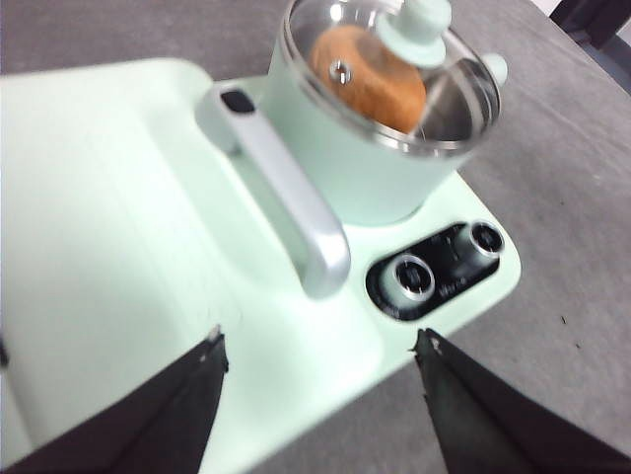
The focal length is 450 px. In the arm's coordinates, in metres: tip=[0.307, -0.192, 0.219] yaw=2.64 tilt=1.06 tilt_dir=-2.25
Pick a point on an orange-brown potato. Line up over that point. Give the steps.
Orange-brown potato: at (367, 80)
Spot straight below the gripper: (256, 445)
Offset right in the picture ≈ 0.043 m
Offset up in the picture ≈ 0.212 m
Picture right, in the arm's axes = (cos(yaw), sin(yaw)) = (cos(2.64), sin(2.64)) = (-0.877, 0.481)
Picture up, in the arm's axes = (-sin(yaw), cos(yaw)) = (-0.481, -0.877)
Move = offset right × picture right + offset up × picture up = 0.043 × (-0.877, 0.481) + 0.212 × (-0.481, -0.877) = (-0.140, -0.165) m
New position = tip + move = (0.307, -0.192) + (-0.140, -0.165) = (0.167, -0.357) m
Distance to move = √((-0.140)² + (-0.165)²) = 0.216 m
Lined up before moving (within 0.02 m)? 0.216 ≥ 0.02, so no
